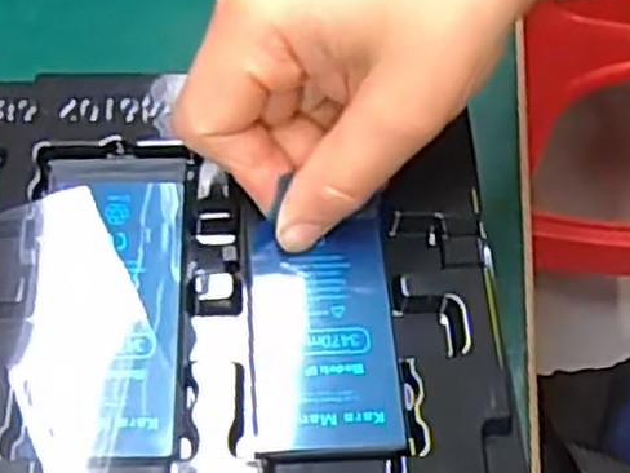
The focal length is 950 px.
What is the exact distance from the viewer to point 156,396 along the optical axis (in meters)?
0.27

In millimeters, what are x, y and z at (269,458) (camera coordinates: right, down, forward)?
(-13, 61, 261)

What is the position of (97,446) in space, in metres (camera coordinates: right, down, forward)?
(-0.059, 0.057, 0.258)

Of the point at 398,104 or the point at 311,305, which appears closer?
the point at 398,104

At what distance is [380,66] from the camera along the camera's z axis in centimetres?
25.4

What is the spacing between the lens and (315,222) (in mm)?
283

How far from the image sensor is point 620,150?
1326 millimetres

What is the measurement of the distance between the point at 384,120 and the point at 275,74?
3.2 centimetres

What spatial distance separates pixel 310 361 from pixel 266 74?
83 mm

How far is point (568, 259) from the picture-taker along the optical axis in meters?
1.11

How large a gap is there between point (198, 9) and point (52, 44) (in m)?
0.08

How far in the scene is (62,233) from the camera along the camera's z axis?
292 millimetres

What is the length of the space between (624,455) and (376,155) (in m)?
0.26

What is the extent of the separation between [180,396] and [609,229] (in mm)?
913

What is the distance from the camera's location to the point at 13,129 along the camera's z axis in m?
0.31

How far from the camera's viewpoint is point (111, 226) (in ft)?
0.96

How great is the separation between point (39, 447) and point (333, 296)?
9.5cm

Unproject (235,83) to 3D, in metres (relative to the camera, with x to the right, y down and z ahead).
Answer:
(-0.021, -0.041, 0.258)

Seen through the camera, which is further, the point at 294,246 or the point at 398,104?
the point at 294,246

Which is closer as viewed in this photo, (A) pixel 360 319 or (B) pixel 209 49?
(B) pixel 209 49

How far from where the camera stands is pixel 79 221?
292 mm
